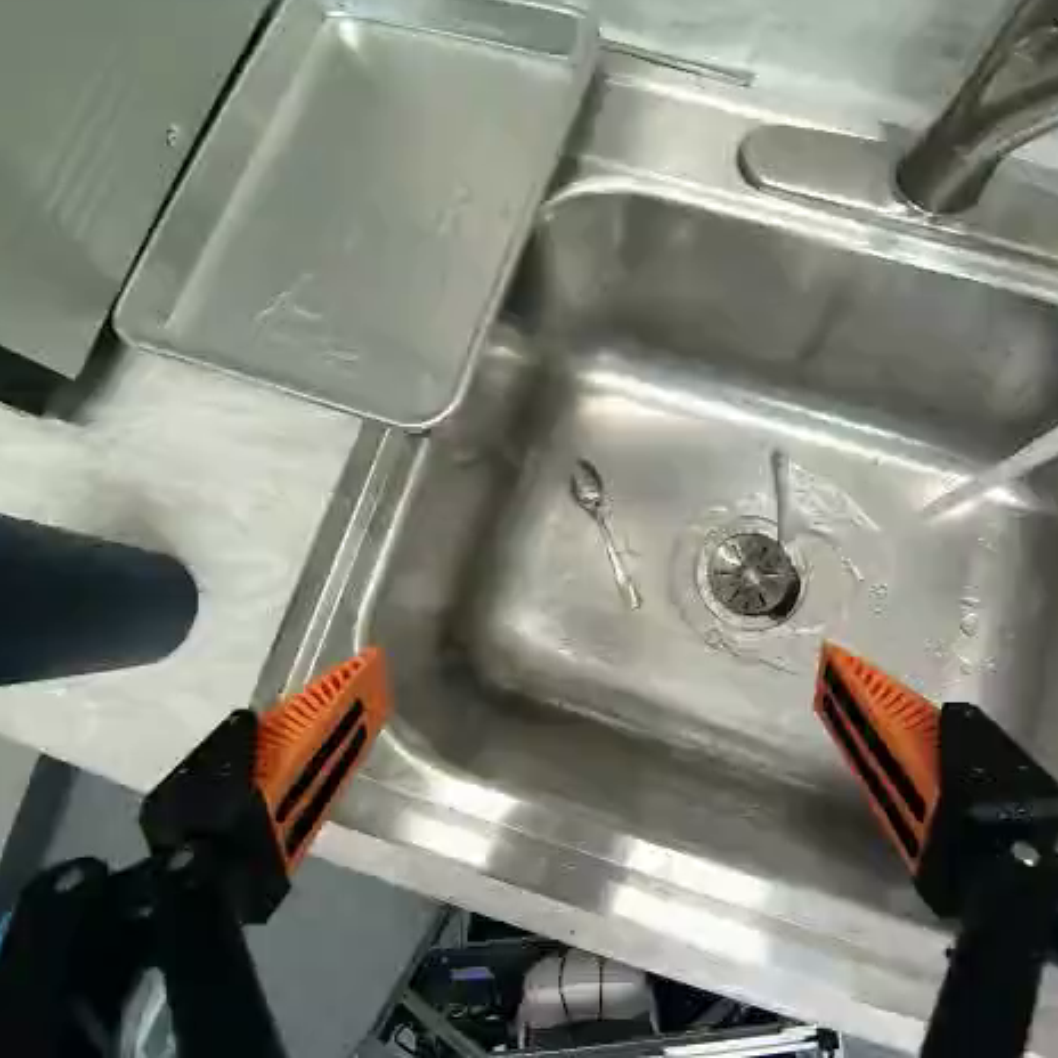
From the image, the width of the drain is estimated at 0.09m.
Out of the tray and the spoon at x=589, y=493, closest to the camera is the tray.
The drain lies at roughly 0.56m from the camera.
